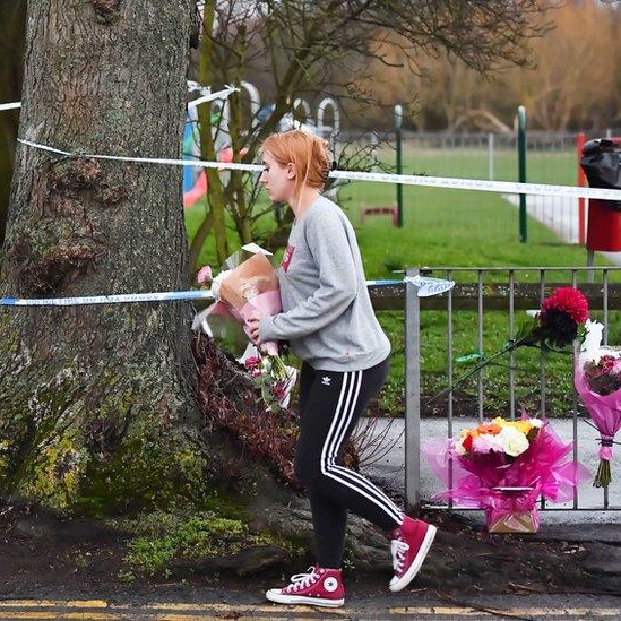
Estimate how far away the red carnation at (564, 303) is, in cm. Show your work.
Opposite edges: (540, 309), (589, 309)
Real size ≈ 20.8 cm
Size in the image = 589 - 540 = 49 px
Focal length ≈ 1380 px
Depth = focal length · real size / size in the image = 1380 · 20.8 / 49 = 585.8 cm
